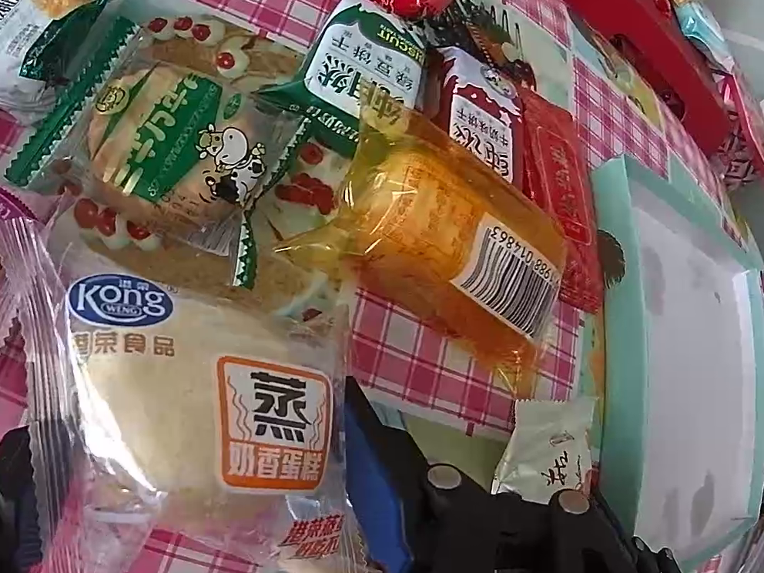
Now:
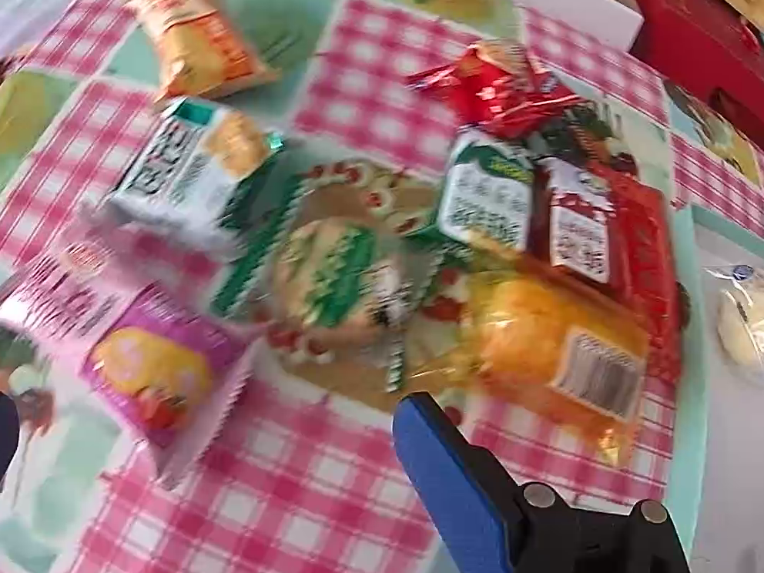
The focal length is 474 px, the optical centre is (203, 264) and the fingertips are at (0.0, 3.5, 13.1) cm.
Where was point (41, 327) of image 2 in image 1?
out of view
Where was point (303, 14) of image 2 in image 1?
out of view
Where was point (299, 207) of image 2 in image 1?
[127, 57]
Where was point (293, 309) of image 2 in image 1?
[106, 175]
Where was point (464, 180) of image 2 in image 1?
[340, 40]
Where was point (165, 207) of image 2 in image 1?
out of view
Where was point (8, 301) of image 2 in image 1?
out of view
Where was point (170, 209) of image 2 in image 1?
out of view
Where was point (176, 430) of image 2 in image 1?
out of view
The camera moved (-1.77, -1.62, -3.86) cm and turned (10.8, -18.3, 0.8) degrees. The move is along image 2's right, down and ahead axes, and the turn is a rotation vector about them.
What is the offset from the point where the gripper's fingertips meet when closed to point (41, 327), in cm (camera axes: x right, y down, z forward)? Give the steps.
Same point in image 1: out of view, so can't triangulate
Depth ≈ 16.9 cm
Right of the camera ≈ -6.1 cm
Down from the camera ≈ 2.4 cm
Offset = (right, down, depth) - fingertips = (-6.1, 2.4, 16.9) - (0.0, 3.5, 13.1) = (-6.1, -1.1, 3.8) cm
Between the fingers? no
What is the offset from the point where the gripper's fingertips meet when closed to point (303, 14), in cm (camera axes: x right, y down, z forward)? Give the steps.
Same point in image 1: out of view, so can't triangulate
Depth ≈ 26.6 cm
Right of the camera ≈ 6.4 cm
Down from the camera ≈ -15.9 cm
Offset = (right, down, depth) - fingertips = (6.4, -15.9, 26.6) - (0.0, 3.5, 13.1) = (6.4, -19.4, 13.5) cm
Between the fingers? no
